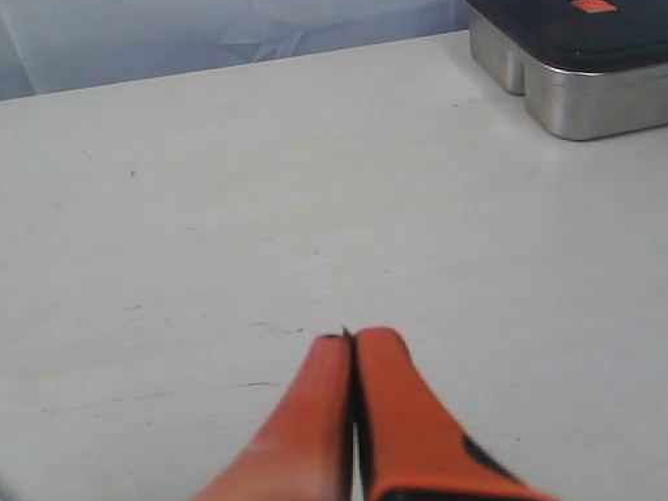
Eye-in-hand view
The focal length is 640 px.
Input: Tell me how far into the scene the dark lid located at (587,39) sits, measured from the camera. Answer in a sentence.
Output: The dark lid located at (587,39) sits 46.7 centimeters from the camera.
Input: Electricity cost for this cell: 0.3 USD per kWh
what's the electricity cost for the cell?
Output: It's 0.3 USD per kWh.
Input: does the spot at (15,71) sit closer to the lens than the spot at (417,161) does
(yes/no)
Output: no
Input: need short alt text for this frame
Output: Robot gripper over a mostly bare, scuffed table
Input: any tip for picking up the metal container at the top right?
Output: Grip the metal sides and keep it level.
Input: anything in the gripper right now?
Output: No, the gripper isn't holding anything.
